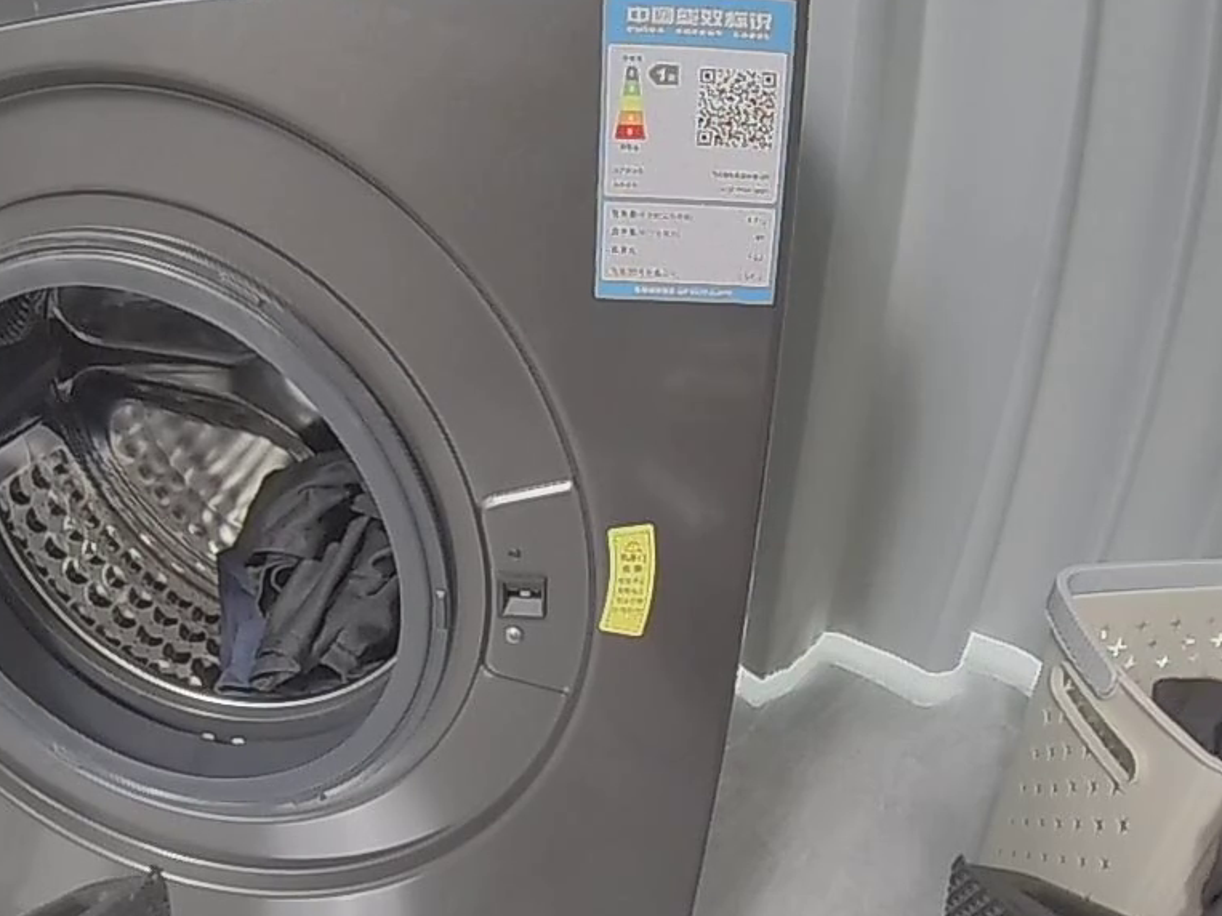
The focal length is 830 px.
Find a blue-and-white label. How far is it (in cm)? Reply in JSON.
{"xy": [695, 146], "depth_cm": 27.7}
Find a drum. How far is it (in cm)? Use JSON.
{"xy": [109, 516], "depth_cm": 69.5}
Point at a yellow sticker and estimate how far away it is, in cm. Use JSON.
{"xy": [633, 578], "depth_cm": 34.9}
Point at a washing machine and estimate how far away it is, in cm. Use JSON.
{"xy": [284, 44], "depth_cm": 27.2}
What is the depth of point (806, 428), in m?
0.882
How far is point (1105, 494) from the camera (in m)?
0.896
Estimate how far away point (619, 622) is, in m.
0.359
